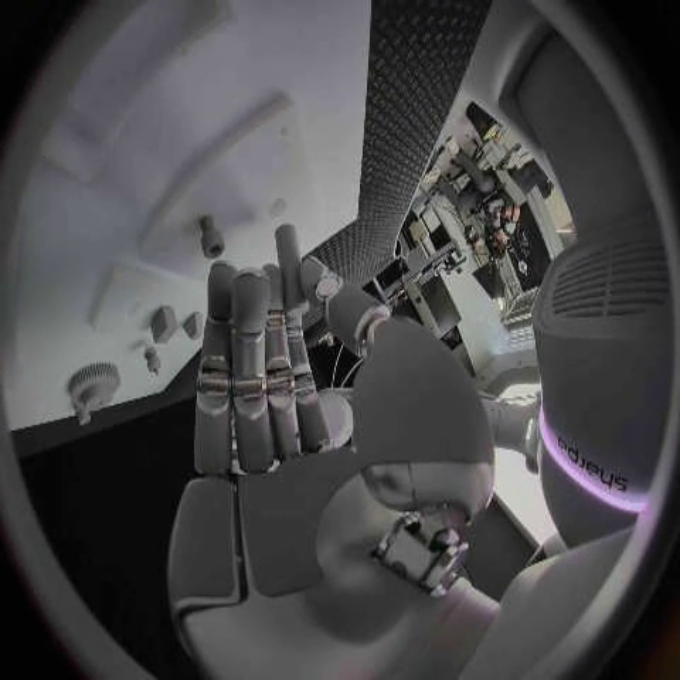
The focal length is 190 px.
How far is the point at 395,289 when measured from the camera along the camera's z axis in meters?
1.17

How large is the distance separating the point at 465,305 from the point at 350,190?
10.838 feet

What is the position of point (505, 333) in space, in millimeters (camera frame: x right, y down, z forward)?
(2946, -66, 2502)

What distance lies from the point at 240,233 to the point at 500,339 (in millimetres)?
3825

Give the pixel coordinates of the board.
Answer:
(112, 170)

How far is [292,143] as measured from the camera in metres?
0.09

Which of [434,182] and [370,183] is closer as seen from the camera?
[370,183]

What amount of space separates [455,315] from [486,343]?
7.410 feet

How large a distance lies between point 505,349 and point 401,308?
289.8cm

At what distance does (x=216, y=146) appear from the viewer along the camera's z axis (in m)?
0.06

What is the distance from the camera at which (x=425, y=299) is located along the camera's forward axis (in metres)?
1.25

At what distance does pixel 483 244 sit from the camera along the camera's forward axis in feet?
6.51

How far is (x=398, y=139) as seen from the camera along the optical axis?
135 millimetres

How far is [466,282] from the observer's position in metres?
2.57

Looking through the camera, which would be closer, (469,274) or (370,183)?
(370,183)

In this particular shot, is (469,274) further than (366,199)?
Yes

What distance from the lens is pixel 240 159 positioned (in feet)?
0.25

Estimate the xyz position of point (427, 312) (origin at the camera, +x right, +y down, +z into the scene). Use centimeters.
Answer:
(60.2, -13.6, 114.8)
